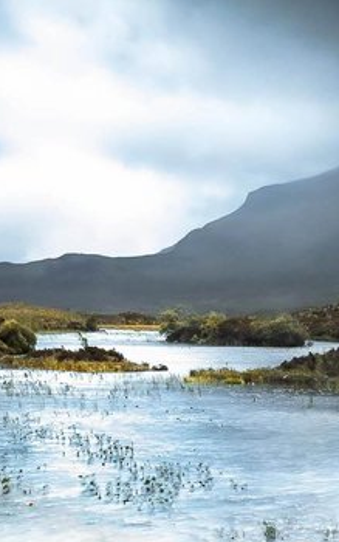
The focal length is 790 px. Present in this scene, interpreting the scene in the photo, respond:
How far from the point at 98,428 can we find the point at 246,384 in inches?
850

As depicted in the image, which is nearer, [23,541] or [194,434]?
[23,541]

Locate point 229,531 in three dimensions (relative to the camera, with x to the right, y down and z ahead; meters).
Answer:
(1.06, 4.80, 15.21)

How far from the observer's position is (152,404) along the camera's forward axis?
38716 mm

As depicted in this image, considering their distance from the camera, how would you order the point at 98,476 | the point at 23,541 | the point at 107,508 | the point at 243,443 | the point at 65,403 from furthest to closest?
the point at 65,403
the point at 243,443
the point at 98,476
the point at 107,508
the point at 23,541

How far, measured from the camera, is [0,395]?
132 feet

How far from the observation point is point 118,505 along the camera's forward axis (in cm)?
1685

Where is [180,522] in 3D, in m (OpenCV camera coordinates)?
(0.16, 4.83, 15.74)

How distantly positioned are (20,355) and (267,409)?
40.0m

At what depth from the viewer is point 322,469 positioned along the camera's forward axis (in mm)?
22311

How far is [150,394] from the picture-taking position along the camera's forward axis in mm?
43612

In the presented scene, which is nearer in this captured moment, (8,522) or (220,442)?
(8,522)

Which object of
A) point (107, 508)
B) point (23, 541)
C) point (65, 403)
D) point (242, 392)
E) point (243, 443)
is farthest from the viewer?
point (242, 392)

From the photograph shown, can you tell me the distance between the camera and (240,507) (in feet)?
57.2

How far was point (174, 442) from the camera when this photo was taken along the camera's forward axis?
87.8 ft

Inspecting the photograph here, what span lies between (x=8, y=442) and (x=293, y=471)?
29.8 ft

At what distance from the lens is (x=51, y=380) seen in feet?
167

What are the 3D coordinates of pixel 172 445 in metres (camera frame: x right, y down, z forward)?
(0.04, 5.59, 26.04)

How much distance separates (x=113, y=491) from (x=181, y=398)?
23843mm

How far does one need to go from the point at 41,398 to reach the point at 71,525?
25312 millimetres

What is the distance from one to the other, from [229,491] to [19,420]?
556 inches

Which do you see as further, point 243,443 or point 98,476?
point 243,443

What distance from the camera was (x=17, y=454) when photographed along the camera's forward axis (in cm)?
2314
